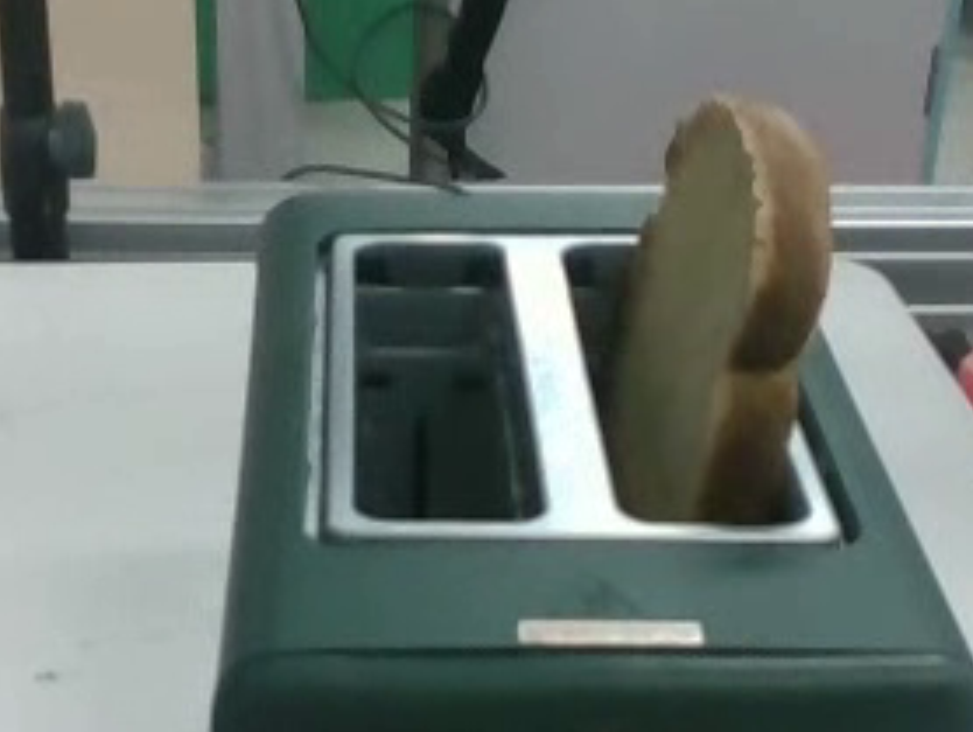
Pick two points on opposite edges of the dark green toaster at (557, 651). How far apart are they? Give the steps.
Real span ≈ 12.3 cm
Endpoints: (220, 657), (965, 644)
Span in the image = √((965 - 220)² + (657 - 644)²) = 745 px
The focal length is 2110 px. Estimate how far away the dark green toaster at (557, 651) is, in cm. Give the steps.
Distance = focal length · real span / span in the image = 2110 · 12.3 / 745 = 34.8 cm
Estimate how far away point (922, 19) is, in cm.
126.9
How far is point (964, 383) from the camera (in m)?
1.290
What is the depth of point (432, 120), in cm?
122.3
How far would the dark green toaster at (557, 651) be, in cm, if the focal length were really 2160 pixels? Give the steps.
Distance = focal length · real span / span in the image = 2160 · 12.3 / 745 = 35.7 cm
